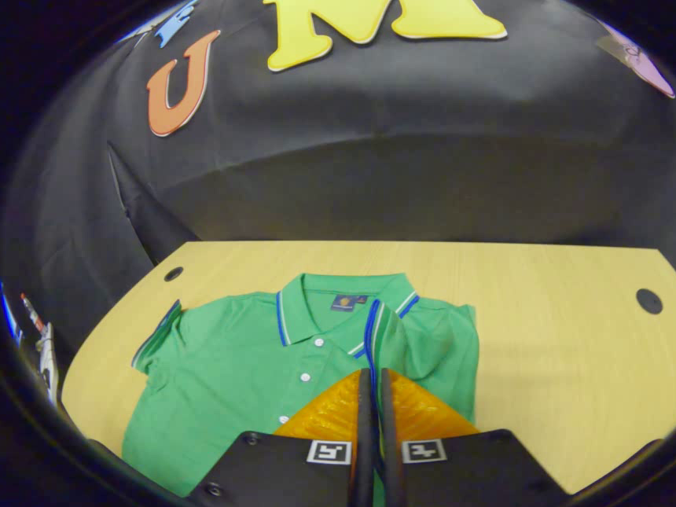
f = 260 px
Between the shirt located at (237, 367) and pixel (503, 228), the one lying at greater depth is pixel (503, 228).
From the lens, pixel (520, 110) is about 195 millimeters away.
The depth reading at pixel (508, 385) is 147 millimeters.
